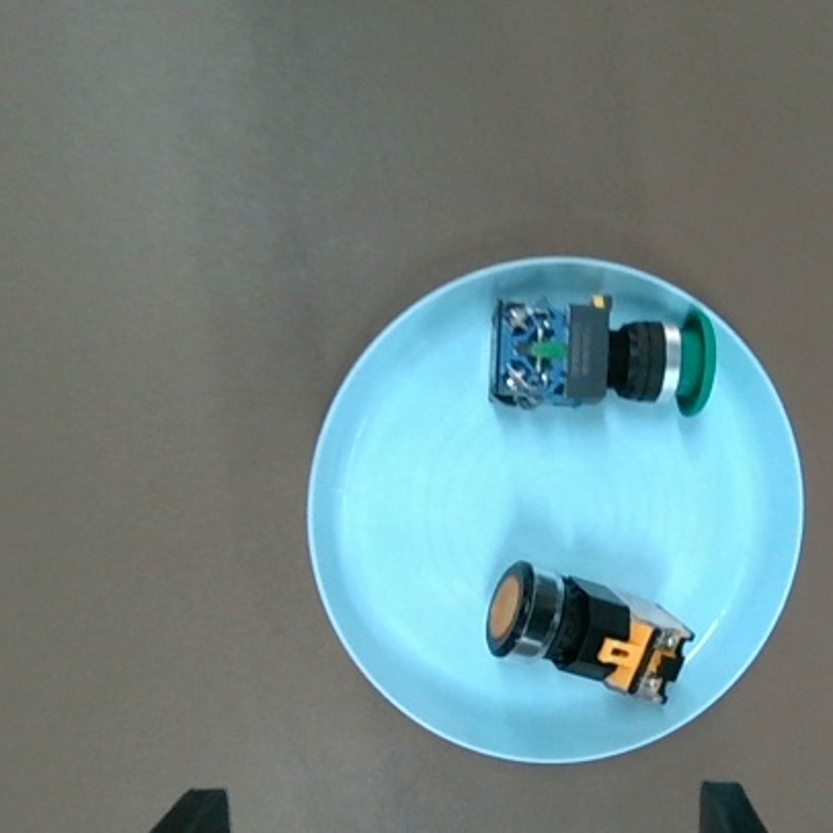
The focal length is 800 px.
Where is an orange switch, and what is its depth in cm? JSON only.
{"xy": [587, 635], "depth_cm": 27.0}
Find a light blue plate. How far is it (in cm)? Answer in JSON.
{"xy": [429, 511], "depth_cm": 29.6}
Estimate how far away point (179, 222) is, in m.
0.278
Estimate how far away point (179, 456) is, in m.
0.283
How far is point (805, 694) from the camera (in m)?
0.328
